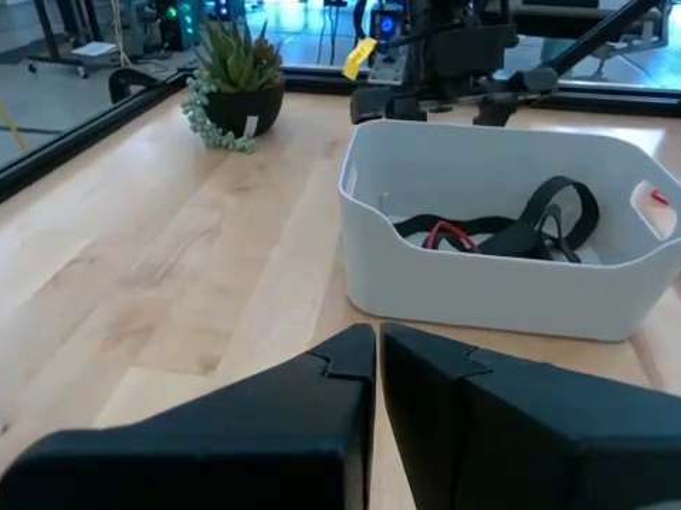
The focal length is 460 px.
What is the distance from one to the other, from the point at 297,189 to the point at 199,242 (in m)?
0.12

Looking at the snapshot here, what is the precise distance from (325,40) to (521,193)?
11.002 feet

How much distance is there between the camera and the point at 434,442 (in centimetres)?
7.0

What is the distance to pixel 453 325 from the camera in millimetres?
289

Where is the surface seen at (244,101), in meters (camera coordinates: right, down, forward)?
(-0.104, -0.167, 0.498)

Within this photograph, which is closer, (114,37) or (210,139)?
(210,139)

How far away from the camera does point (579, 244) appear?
33.7 centimetres

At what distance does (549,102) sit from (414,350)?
0.67 m

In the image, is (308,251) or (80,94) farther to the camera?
(80,94)

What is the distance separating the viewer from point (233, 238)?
0.36 metres

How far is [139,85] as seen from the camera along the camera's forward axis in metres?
0.65

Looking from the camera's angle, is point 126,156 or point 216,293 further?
point 126,156

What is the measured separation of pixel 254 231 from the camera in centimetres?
37.3

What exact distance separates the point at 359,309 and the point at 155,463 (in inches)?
10.42

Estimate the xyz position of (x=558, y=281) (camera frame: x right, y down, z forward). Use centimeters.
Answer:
(11.9, 1.4, 25.3)

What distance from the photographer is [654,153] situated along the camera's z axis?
20.82 inches

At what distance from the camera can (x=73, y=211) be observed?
1.288 ft

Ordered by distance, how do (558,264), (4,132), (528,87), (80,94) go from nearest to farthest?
(558,264), (528,87), (4,132), (80,94)

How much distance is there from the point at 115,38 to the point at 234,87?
166.49 inches

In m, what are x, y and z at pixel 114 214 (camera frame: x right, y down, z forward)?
(-0.195, -0.035, 0.389)

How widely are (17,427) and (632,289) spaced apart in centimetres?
32.6

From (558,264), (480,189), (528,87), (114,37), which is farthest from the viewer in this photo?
(114,37)

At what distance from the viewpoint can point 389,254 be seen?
0.26 metres
